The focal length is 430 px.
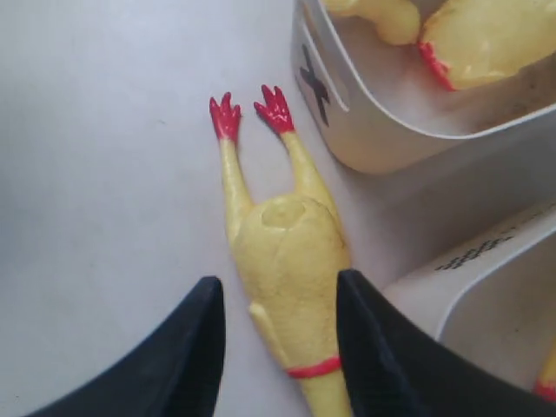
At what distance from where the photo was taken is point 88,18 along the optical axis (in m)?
0.374

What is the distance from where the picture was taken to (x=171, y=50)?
0.372m

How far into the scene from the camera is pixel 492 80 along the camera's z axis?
1.088 ft

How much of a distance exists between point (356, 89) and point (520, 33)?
0.158 meters

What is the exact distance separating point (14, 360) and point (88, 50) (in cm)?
25.0

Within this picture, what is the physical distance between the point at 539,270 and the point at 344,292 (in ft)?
1.103

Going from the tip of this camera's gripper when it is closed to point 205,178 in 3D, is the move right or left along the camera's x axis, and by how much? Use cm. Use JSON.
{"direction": "left", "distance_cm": 6.0}

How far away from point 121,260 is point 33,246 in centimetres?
6.7

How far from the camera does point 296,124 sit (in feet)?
1.198

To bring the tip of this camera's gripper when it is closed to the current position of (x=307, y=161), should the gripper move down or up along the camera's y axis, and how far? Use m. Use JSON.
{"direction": "up", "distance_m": 0.057}

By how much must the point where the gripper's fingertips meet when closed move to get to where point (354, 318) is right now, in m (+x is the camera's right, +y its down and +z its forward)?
(0.016, -0.004, -0.022)

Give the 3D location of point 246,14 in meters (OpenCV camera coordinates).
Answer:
(-0.027, -0.156, 0.384)

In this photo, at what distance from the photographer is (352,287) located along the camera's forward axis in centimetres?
10.5

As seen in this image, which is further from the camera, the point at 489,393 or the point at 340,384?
the point at 340,384

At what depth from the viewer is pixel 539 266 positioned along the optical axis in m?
0.369

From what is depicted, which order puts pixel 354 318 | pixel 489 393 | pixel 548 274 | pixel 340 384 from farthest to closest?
pixel 548 274 → pixel 340 384 → pixel 354 318 → pixel 489 393

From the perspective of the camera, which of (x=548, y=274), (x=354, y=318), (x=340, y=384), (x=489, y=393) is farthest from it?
(x=548, y=274)

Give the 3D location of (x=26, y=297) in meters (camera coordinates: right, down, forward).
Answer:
(-0.187, 0.081, 0.323)

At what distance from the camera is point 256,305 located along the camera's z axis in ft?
0.955

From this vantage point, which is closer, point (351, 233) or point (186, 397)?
point (186, 397)

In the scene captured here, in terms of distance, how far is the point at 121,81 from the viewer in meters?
0.363

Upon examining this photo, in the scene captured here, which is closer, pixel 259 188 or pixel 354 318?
pixel 354 318

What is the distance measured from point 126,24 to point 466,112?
1.001 ft

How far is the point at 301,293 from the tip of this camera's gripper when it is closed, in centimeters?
16.4

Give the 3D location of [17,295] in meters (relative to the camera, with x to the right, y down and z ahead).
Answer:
(-0.193, 0.079, 0.322)

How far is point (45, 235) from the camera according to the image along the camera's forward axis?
0.333m

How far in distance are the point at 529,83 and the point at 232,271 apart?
30.9cm
